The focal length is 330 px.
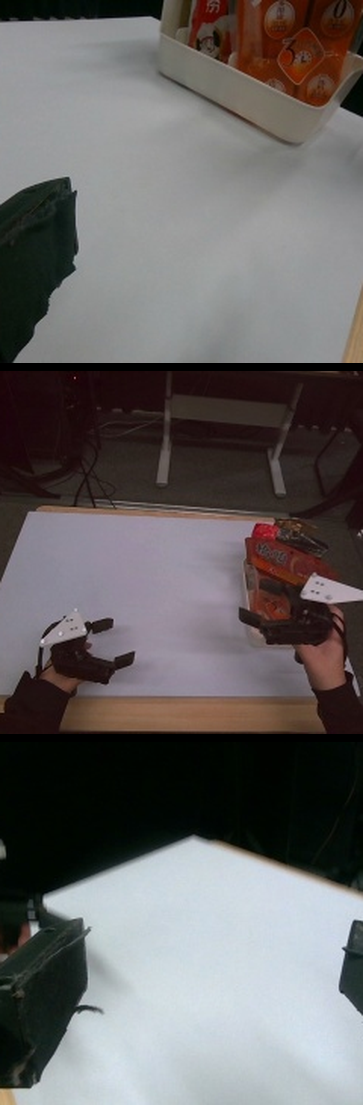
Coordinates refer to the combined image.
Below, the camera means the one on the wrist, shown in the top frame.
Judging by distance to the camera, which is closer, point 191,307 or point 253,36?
point 191,307

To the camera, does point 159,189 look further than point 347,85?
No

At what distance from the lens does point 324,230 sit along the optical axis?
0.259 m

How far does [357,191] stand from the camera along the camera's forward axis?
0.320 metres

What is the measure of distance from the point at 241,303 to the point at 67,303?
0.095 m

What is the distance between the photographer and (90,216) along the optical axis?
0.214 meters

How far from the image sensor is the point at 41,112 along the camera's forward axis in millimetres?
294

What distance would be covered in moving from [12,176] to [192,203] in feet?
0.410

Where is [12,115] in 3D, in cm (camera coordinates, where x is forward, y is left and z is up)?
(28.0, 13.9, 5.5)

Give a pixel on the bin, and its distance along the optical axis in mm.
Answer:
(244, 84), 351 mm

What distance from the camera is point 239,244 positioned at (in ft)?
0.740

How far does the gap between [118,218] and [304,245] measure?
5.38 inches

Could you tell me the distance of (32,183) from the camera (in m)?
0.226

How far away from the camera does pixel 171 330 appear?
168mm

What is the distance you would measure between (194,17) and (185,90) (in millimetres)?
82

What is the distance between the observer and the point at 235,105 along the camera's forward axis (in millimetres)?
373

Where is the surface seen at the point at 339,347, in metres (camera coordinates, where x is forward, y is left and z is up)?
(0.181, -0.090, -0.094)

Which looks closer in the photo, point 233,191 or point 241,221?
point 241,221
